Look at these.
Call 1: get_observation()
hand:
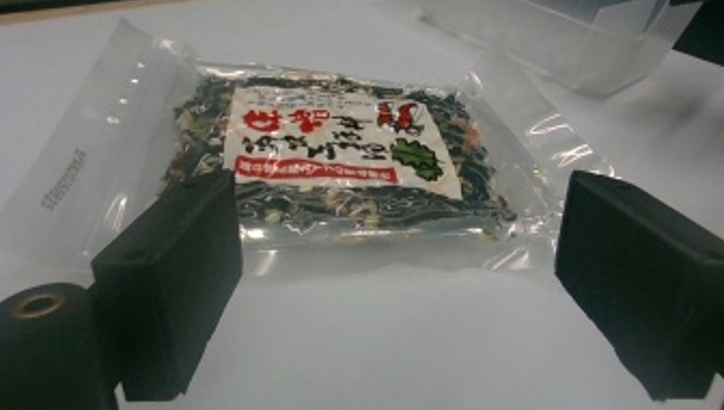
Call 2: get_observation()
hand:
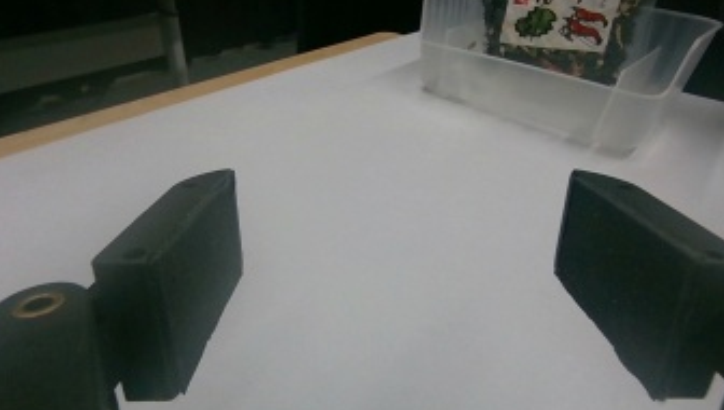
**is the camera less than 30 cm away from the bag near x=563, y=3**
nope

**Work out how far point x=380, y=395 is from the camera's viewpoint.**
approximately 19.2 cm

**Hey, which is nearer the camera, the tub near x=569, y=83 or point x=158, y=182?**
point x=158, y=182

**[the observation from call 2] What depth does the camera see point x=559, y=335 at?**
approximately 22.4 cm

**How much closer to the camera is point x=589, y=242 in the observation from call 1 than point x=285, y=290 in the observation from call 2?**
14.5 cm

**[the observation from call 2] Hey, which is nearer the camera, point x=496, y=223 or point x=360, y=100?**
point x=496, y=223

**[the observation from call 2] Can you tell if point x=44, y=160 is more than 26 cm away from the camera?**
yep

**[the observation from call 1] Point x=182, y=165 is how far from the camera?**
approximately 22.3 cm

